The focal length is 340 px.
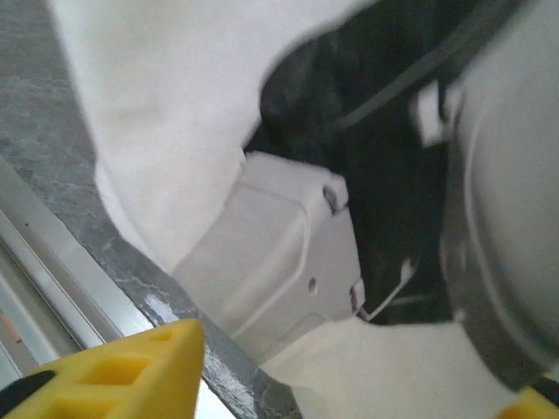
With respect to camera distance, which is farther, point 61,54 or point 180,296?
point 61,54

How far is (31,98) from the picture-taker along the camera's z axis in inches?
8.86

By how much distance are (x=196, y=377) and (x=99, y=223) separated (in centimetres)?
12.3

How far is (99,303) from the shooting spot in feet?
0.53

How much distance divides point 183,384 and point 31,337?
0.13 m

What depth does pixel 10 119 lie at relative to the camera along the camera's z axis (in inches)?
8.78

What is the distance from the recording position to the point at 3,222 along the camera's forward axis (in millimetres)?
194

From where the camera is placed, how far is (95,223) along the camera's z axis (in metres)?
0.18

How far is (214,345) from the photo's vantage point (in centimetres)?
14.5

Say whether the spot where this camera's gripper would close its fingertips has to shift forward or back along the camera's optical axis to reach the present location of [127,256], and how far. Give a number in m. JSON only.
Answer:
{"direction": "forward", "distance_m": 0.075}

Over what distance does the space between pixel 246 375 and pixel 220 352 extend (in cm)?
1.5

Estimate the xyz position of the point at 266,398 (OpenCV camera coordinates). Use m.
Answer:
(-0.006, 0.075, 0.133)

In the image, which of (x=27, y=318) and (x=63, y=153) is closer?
(x=27, y=318)

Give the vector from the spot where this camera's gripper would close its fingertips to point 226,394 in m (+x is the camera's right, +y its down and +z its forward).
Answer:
(-0.023, 0.041, 0.044)

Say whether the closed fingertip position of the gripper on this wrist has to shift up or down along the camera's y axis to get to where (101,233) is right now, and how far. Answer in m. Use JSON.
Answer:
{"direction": "up", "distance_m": 0.021}

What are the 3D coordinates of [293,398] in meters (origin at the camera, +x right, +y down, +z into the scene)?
(0.004, 0.074, 0.131)

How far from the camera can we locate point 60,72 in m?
0.23

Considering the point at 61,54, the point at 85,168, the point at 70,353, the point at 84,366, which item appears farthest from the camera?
the point at 61,54

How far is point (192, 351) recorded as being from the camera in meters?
0.08

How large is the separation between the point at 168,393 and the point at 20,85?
25.6 cm

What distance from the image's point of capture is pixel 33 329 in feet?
0.54

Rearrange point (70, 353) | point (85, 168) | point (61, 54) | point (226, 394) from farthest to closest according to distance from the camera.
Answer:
1. point (61, 54)
2. point (85, 168)
3. point (70, 353)
4. point (226, 394)

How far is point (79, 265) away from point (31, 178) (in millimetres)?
72

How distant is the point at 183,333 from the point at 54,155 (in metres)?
0.18

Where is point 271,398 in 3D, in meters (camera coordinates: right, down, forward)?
(-0.005, 0.075, 0.133)

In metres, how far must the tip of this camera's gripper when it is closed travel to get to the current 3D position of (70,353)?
0.12
